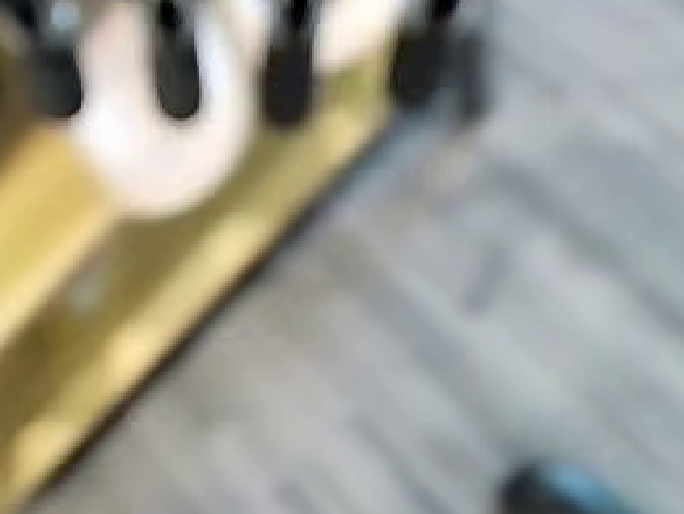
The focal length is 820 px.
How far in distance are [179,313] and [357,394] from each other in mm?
160

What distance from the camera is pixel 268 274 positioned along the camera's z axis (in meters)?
0.693

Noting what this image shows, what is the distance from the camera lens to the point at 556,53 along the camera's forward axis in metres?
0.678

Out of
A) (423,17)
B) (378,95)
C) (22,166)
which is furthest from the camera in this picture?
(378,95)

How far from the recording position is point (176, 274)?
0.606 m

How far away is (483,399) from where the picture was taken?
2.101 ft

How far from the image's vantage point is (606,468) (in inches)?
24.23

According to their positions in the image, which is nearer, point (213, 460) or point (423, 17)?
point (423, 17)

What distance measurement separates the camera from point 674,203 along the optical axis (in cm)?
63.9

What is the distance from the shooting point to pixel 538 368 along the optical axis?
63.6 cm

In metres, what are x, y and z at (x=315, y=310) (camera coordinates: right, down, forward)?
(-0.022, 0.044, 0.678)

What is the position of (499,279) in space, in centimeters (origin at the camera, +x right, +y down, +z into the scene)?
(12.1, 1.7, 65.3)

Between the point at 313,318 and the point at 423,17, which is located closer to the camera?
the point at 423,17

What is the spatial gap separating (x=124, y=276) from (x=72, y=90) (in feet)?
1.617

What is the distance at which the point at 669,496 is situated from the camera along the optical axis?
604mm

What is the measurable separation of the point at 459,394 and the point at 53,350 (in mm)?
315

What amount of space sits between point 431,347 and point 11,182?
34.6 cm
